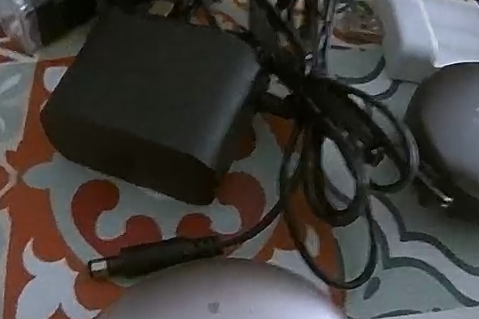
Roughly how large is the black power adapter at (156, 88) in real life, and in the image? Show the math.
Real size ≈ 4.9 cm
Opposite edges: (122, 178), (183, 21)
Size in pixels = √((183 - 122)² + (178 - 21)²) = 168 px
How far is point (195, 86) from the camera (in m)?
0.129
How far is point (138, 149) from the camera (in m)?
0.128
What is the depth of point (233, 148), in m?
0.132
